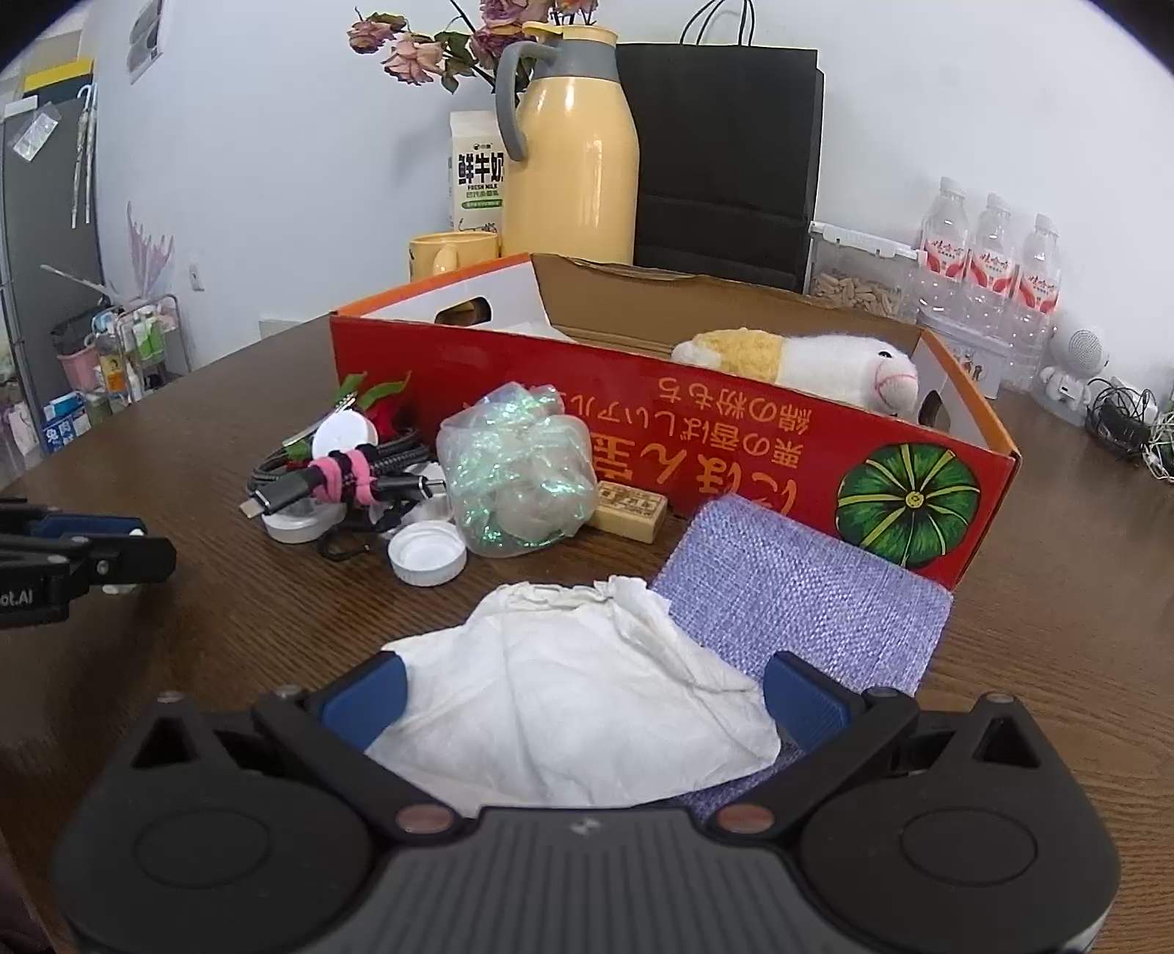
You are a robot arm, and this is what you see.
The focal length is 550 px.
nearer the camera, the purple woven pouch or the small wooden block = purple woven pouch
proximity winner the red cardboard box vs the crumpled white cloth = crumpled white cloth
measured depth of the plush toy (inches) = 8.5
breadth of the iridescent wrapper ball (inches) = 2.2
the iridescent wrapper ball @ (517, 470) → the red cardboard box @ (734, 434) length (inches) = 3.3
